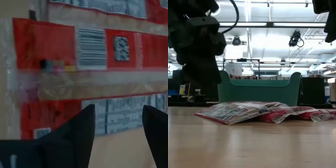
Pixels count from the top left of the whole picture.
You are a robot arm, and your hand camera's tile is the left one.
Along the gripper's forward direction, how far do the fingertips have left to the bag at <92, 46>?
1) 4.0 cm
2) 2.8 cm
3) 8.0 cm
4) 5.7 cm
1)
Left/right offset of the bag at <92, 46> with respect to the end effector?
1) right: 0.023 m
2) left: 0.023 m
2)
